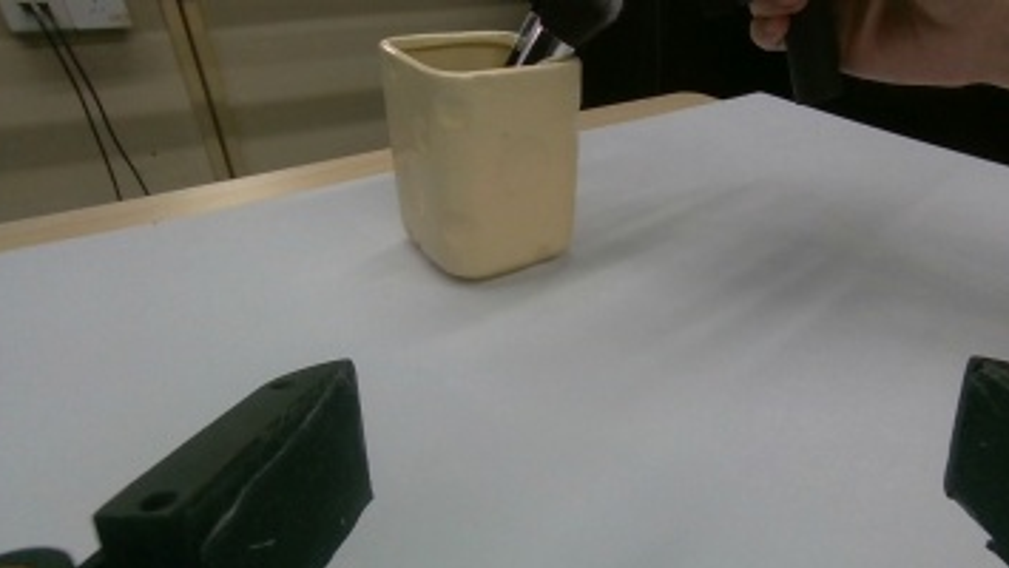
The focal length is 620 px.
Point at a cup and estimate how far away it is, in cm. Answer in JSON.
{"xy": [481, 117], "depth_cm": 27.8}
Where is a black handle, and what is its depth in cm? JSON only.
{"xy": [814, 63], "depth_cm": 31.3}
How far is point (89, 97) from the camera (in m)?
1.134
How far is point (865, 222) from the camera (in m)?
0.429
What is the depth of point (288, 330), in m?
0.290
